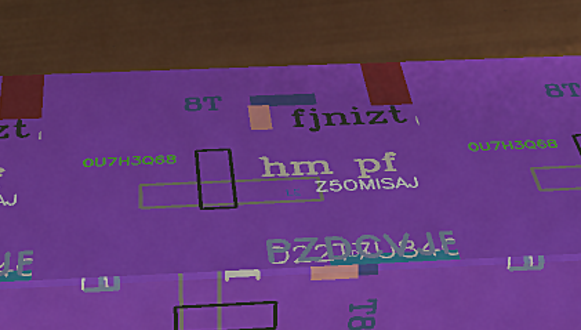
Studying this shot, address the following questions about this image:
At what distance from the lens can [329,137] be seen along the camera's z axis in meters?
0.25

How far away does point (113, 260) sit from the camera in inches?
8.84

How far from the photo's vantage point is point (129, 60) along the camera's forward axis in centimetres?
36.7

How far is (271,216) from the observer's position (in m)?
0.23
